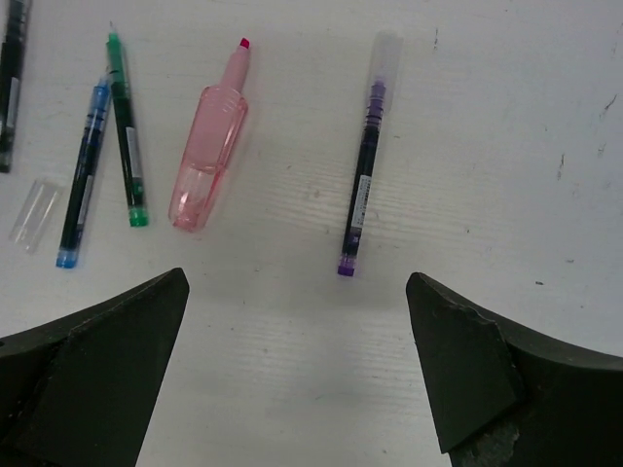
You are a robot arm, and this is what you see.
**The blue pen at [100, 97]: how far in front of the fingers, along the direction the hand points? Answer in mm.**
Approx. 123 mm.

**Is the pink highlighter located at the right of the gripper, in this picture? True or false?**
False.

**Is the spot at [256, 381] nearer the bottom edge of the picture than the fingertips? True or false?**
True.

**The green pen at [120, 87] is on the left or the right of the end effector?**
I'm going with left.

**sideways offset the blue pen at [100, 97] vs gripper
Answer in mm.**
Close to 119 mm left.

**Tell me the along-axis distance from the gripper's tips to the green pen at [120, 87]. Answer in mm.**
Estimated 127 mm.

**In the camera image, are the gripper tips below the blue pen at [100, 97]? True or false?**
True.

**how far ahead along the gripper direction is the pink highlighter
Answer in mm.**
Something like 110 mm.

